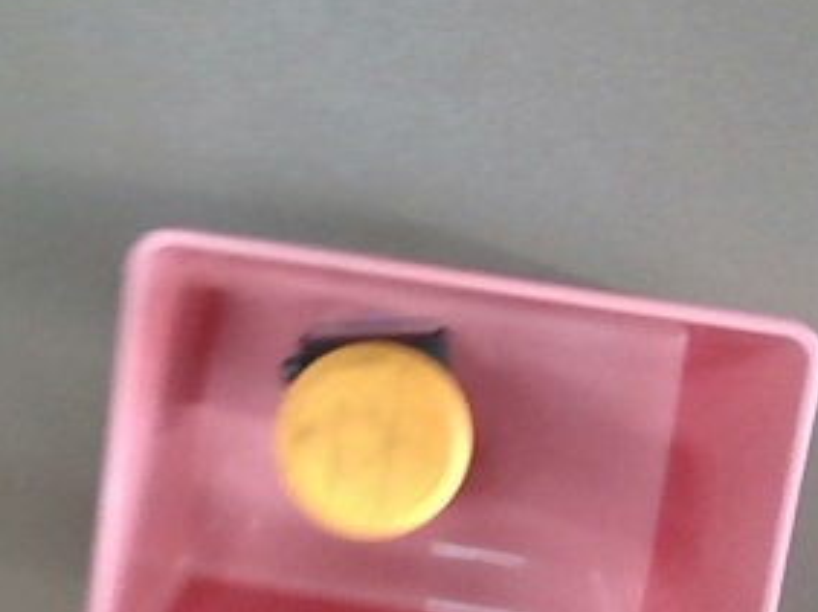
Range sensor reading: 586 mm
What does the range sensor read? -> The range sensor reads 586 mm.
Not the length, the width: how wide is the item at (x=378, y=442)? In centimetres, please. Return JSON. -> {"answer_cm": 4.0}
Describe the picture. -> A pink bin on a grey surface holds a round yellow object with a dark item partly hidden beneath it.
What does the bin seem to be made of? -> The bin seems to be made of plastic.
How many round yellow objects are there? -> There is one round yellow object.
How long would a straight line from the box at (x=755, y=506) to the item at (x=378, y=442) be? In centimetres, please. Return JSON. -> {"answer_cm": 9.1}
